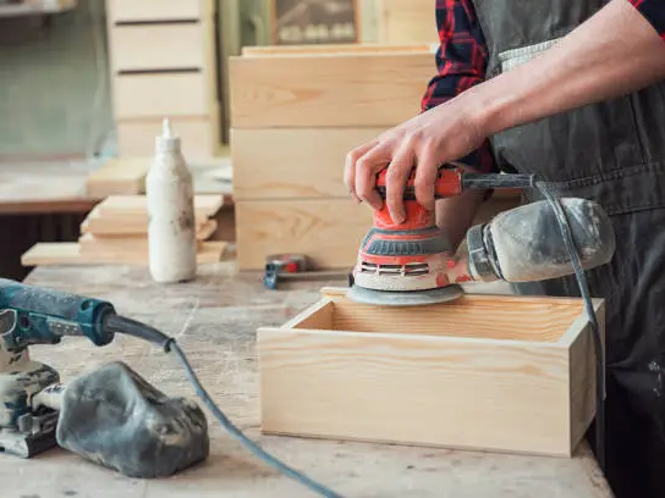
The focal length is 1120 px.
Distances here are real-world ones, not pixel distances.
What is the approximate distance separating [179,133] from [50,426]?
107 inches

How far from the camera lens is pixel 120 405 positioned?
1.31 metres

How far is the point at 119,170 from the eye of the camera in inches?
138

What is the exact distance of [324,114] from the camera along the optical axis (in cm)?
234

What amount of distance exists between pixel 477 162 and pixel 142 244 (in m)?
0.87

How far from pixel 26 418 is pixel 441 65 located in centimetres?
105

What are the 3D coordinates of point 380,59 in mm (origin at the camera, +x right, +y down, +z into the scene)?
(100, -395, 2334)

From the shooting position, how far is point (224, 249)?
8.56 feet

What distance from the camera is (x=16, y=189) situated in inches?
142

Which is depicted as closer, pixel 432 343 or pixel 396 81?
pixel 432 343

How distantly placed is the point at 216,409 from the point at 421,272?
0.34m

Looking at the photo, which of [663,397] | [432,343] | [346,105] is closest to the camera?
[432,343]

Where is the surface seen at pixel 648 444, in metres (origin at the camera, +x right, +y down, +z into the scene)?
(0.49, 0.30, 1.73)

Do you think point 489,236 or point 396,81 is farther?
point 396,81

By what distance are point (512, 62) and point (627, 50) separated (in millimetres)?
415

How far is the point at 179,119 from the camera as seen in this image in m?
4.03

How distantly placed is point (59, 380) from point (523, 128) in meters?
0.88

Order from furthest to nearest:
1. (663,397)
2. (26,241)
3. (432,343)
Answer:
(26,241) → (663,397) → (432,343)

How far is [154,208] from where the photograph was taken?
229cm

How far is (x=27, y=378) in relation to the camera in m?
1.41

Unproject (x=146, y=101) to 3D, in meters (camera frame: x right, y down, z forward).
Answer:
(-0.67, -0.53, 4.03)

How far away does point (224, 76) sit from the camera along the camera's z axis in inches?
171

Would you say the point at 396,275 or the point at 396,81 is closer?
the point at 396,275
